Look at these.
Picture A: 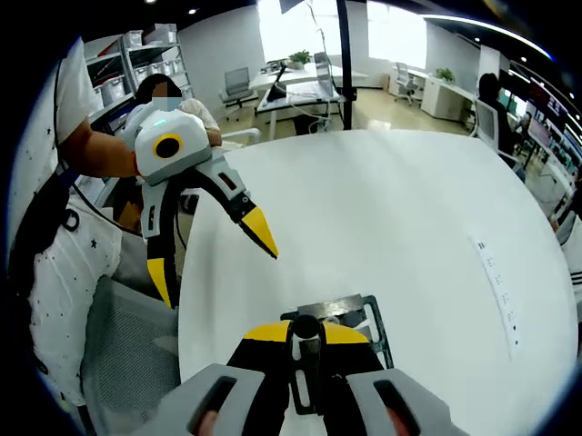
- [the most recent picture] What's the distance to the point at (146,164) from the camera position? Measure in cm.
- Its depth is about 12.7 centimetres.
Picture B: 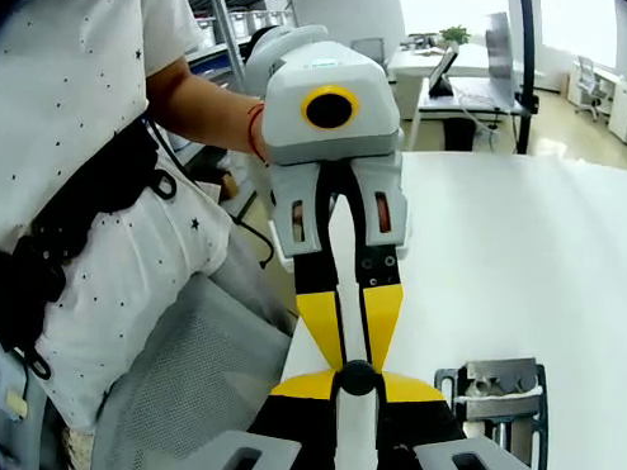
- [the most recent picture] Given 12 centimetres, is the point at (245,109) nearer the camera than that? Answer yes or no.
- No
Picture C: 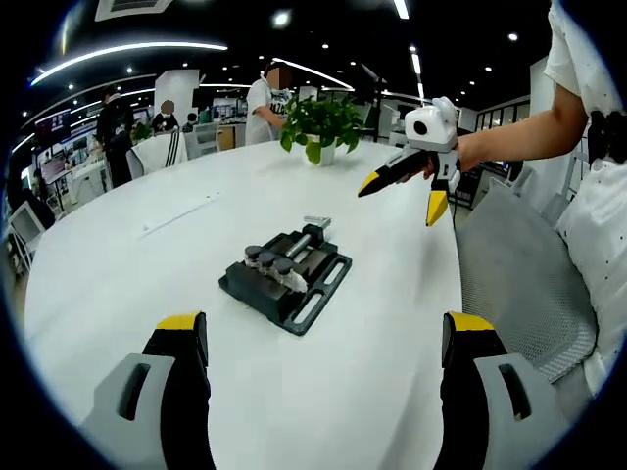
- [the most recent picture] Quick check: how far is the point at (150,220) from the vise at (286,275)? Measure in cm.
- About 43.1 centimetres, straight-line.
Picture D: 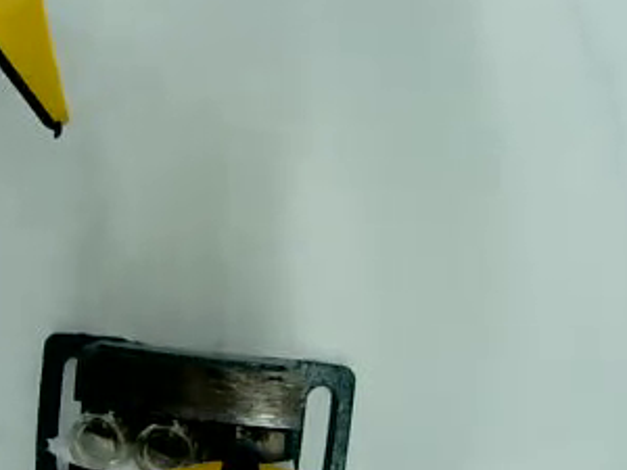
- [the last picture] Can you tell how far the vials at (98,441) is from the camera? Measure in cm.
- Estimated at 12.8 centimetres.
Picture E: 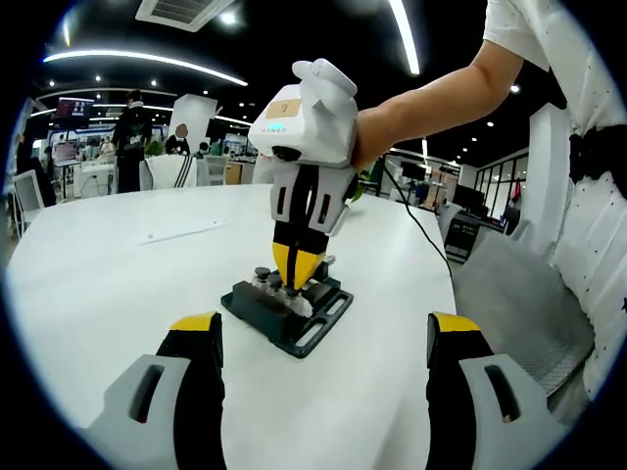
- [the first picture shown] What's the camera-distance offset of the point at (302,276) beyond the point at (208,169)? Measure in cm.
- By about 11.1 centimetres.
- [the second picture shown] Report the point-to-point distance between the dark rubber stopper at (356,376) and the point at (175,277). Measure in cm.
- Estimated: 19.8 centimetres.
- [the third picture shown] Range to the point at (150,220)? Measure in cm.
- 39.1 centimetres.
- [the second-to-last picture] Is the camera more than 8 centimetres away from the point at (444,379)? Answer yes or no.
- Yes
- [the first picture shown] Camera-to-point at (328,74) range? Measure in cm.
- 46.2 centimetres or so.
